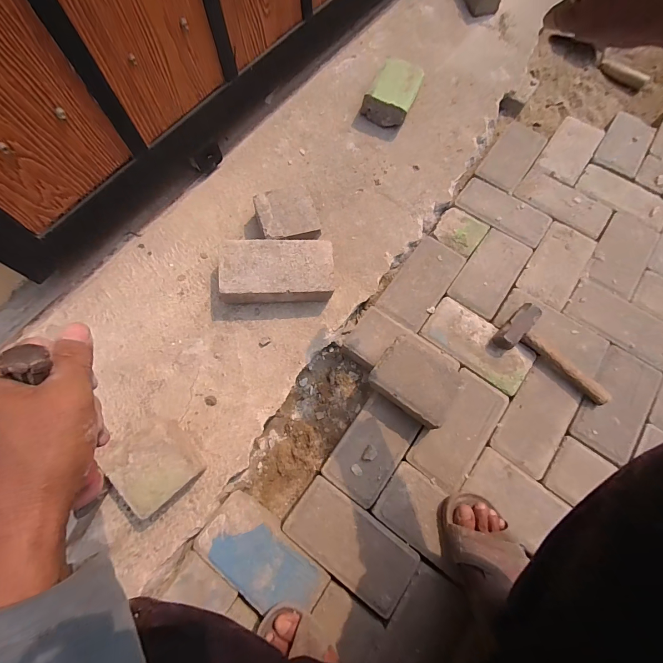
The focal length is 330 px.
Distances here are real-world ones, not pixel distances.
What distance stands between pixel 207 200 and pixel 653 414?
3.079 feet

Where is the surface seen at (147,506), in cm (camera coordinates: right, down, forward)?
(-26.8, 25.5, 48.4)

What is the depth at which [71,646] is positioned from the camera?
17.8 centimetres

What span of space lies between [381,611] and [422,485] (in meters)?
0.192

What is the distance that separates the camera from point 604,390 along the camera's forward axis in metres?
0.592

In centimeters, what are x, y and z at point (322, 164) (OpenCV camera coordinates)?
(-2.0, -37.4, 74.3)

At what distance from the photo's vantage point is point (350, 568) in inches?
20.59

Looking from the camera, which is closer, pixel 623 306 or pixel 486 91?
pixel 623 306

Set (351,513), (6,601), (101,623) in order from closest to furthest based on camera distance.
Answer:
(6,601) → (101,623) → (351,513)

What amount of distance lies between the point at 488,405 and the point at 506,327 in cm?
14.7

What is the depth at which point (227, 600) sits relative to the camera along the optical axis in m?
0.509

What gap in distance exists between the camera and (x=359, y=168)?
749 mm

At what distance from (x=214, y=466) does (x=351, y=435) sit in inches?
9.31

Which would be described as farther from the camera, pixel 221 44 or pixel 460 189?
pixel 460 189

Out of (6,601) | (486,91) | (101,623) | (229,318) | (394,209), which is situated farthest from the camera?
(486,91)

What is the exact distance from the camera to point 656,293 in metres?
0.668

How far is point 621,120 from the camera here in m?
0.792

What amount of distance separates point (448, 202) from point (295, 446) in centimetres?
62.5

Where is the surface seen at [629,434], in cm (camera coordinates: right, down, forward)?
(52.5, 18.2, 58.7)

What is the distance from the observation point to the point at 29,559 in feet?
0.569

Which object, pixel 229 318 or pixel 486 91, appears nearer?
pixel 229 318

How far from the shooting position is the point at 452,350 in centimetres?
63.3

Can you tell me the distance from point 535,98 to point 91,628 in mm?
1300
